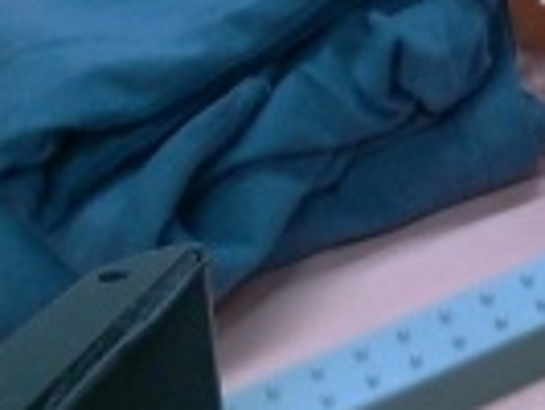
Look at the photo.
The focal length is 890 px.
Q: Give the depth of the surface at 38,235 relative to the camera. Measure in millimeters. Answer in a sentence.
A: In camera coordinates, the surface at 38,235 has a depth of 247 mm.
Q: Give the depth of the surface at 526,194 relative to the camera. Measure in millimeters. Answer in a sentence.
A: In camera coordinates, the surface at 526,194 has a depth of 246 mm.
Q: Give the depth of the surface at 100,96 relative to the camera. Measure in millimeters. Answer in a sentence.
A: In camera coordinates, the surface at 100,96 has a depth of 236 mm.
